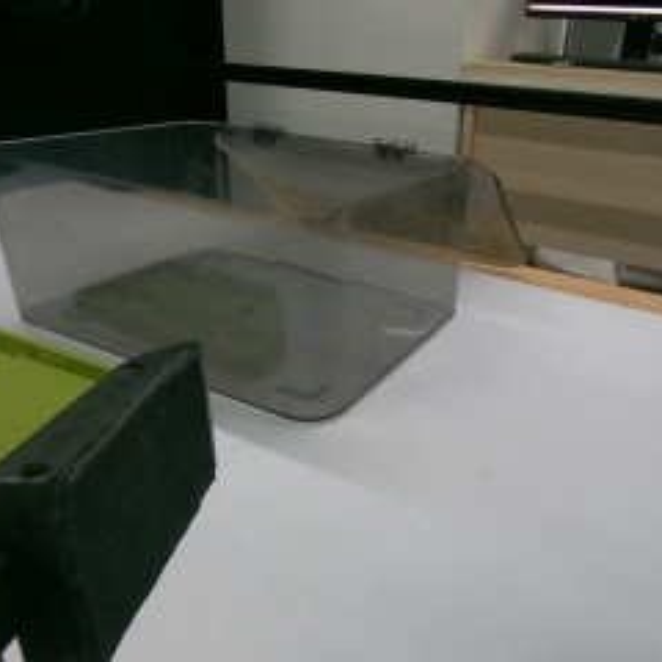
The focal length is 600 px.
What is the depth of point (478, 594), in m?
0.19
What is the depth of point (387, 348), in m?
0.31
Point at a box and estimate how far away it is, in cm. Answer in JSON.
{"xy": [263, 241], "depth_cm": 24.0}
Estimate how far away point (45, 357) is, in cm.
30.2
